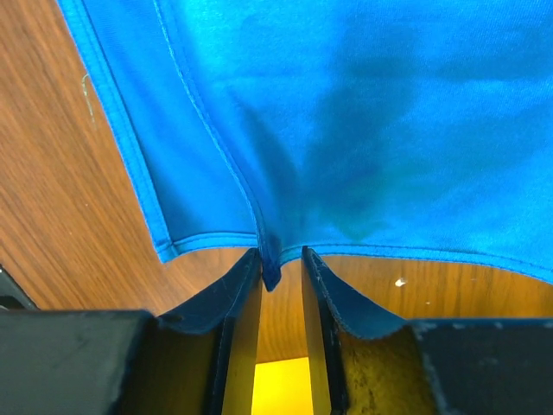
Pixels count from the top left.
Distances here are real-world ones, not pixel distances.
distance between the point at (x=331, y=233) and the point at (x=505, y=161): 7.8cm
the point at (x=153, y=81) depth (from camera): 14.1cm
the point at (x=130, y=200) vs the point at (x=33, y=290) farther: the point at (x=33, y=290)
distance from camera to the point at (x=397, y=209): 15.2cm
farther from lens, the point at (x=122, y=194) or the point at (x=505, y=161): the point at (x=122, y=194)
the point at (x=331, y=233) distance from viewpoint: 16.6cm
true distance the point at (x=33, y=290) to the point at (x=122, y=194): 15.9cm
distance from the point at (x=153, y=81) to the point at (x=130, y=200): 7.3cm
